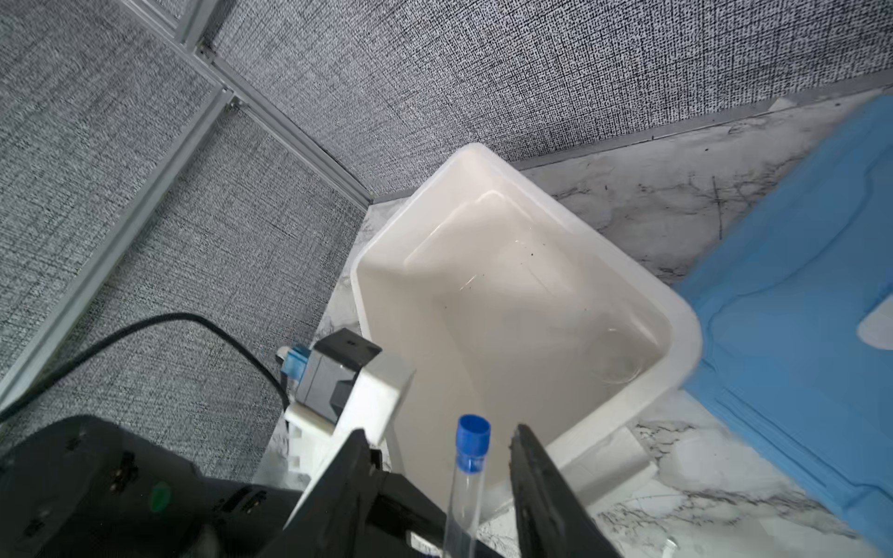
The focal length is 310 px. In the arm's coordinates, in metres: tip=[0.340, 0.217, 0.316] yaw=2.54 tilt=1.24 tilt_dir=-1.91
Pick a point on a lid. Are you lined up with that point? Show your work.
Lid: at (792, 282)
Spot straight below the gripper: (631, 503)
Error right in the picture ~ 0.186 m
Error up in the picture ~ 0.140 m
Picture right, in the arm's axes = (cos(yaw), sin(yaw)) = (cos(2.54), sin(2.54)) = (-0.824, 0.566)
Picture up, in the arm's axes = (-sin(yaw), cos(yaw)) = (-0.566, -0.824)
Move = error right * picture right + error up * picture up = 0.186 * (-0.824, 0.566) + 0.140 * (-0.566, -0.824) = (-0.233, -0.010) m
Target = tip + move = (0.340, 0.217) + (-0.233, -0.010) = (0.107, 0.207) m
Distance to move = sqrt((-0.233)**2 + (-0.010)**2) = 0.233 m
Lined up (within 0.02 m)? 0.233 >= 0.02, so no
